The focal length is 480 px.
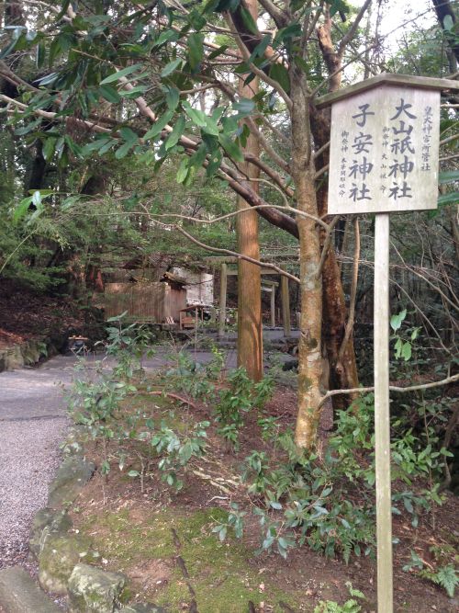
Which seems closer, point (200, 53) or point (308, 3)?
point (200, 53)

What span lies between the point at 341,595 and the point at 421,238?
3521mm

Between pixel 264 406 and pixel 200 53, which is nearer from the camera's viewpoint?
pixel 200 53

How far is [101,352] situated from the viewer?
11.8m

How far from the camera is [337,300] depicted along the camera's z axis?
3.78 metres

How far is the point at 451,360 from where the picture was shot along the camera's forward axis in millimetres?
3293

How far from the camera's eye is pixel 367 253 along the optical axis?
693 cm

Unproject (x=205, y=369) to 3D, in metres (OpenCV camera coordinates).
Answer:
(-0.22, 0.58, 4.43)

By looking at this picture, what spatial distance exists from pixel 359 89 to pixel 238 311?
391 centimetres

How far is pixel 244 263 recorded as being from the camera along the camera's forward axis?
5.69m

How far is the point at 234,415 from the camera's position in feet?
11.8

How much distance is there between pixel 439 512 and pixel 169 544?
2.13 meters

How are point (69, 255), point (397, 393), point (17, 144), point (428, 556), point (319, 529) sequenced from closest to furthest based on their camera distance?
point (319, 529) < point (428, 556) < point (397, 393) < point (17, 144) < point (69, 255)

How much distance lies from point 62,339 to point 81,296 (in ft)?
8.34

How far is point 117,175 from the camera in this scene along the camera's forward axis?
35.1 feet

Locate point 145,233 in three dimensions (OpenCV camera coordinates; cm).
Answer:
(-204, -177, 1168)

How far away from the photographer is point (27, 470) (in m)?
3.99

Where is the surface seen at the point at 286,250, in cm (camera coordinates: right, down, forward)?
(81, -79, 679)

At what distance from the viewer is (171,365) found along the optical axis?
4773 mm

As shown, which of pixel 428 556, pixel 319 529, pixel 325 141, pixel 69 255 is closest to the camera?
pixel 319 529

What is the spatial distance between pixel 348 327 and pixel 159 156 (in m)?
1.90

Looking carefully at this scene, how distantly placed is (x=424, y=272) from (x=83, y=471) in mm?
3408
